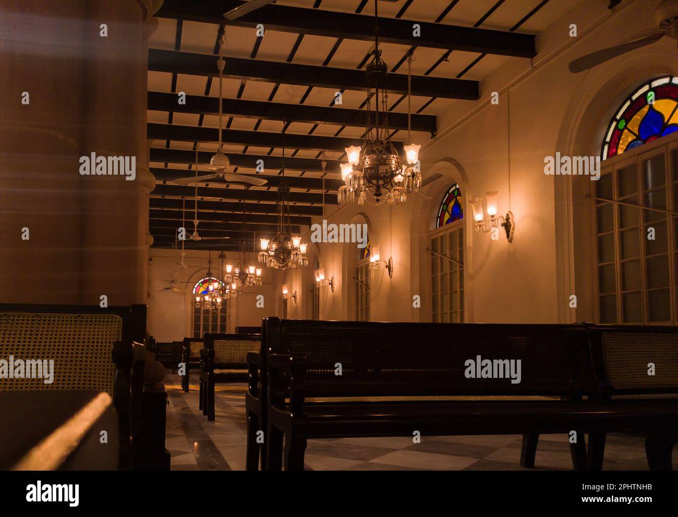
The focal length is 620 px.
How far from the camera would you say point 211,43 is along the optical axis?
26.1ft

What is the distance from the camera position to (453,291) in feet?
33.4

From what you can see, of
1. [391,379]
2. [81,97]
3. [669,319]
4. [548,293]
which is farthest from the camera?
[548,293]

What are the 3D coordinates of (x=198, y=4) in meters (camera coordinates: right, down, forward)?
(-1.52, -2.76, 6.69)

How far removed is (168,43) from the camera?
7965mm

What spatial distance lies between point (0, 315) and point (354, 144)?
10068mm

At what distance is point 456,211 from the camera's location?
408 inches

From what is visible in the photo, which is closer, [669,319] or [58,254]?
[58,254]

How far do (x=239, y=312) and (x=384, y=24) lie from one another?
57.9ft

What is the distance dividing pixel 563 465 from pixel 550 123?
4.86m

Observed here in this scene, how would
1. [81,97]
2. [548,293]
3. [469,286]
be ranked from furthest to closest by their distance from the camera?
[469,286]
[548,293]
[81,97]

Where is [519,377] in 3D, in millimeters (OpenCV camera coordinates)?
(834, 552, 2855)

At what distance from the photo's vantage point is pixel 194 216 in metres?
18.8

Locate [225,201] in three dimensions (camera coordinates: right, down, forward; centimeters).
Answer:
(-314, -158, 1705)

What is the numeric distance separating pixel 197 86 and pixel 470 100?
4.13m

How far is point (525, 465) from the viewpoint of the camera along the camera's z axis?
11.4ft

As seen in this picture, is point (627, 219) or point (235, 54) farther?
point (235, 54)

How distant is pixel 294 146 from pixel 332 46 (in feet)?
11.9

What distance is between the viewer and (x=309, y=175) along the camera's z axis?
14469 millimetres

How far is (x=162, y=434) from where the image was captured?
2.65 m

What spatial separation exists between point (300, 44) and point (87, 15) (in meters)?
4.76

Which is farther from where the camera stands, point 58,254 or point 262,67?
point 262,67
